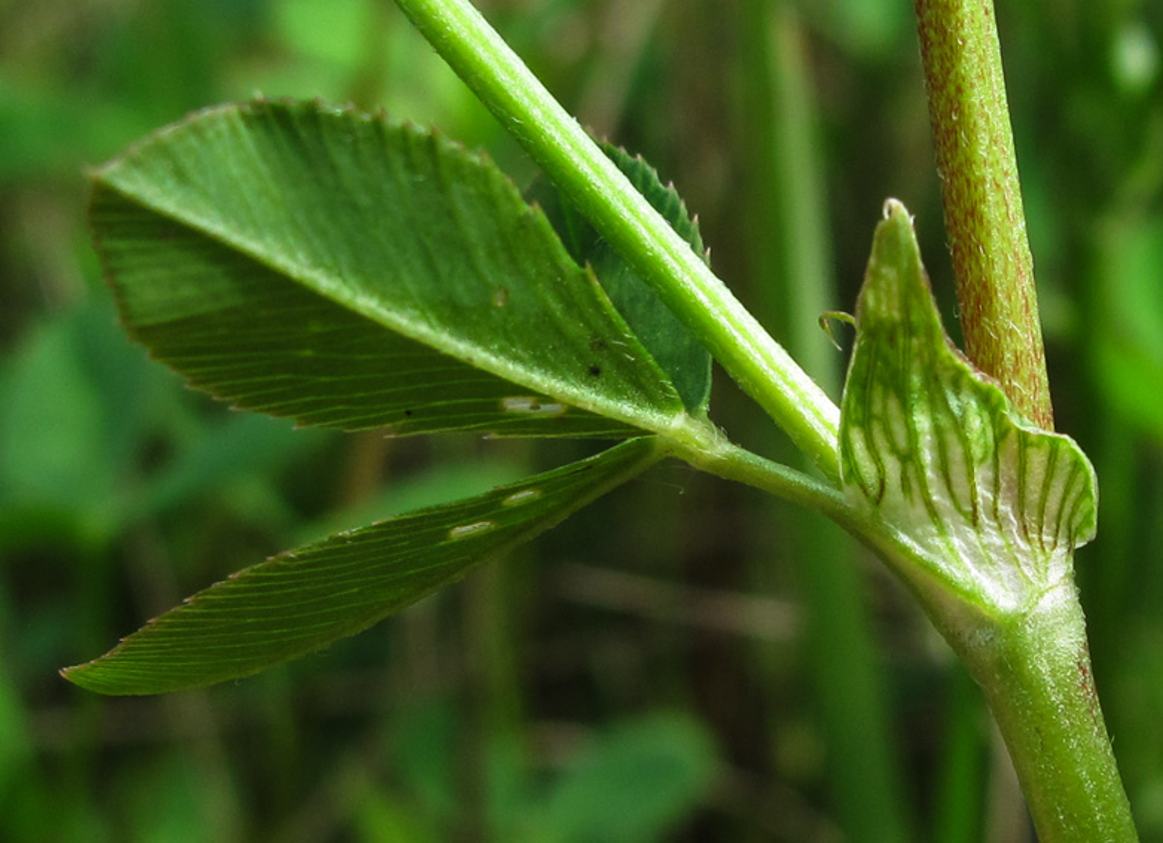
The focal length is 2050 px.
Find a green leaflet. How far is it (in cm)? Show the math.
Pixel: (345, 580)
Edges: (87, 687), (662, 451)
Span in the image = sqrt((662 - 87)**2 + (687 - 451)**2) = 622 px
Physical span ~ 1.8 cm
Depth = focal length * physical span / span in the image = 2050 * 1.8 / 622 = 5.9 cm
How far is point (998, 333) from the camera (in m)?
0.055
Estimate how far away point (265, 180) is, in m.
0.055
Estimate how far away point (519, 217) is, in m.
0.056
